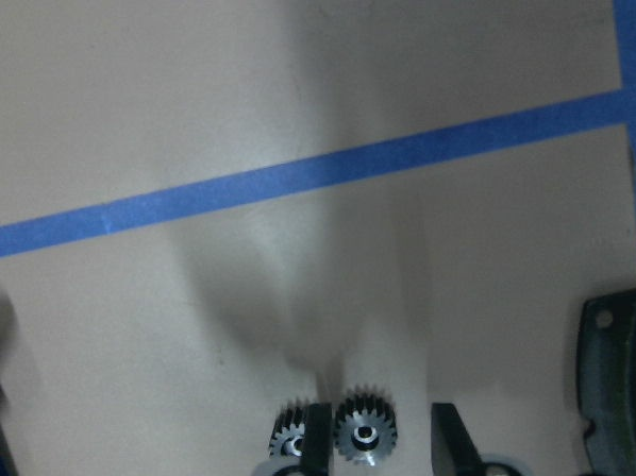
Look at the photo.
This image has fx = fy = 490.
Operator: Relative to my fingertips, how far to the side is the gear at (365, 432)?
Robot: left: 5 mm
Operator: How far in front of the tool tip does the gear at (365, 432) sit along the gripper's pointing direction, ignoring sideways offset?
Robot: 8 mm
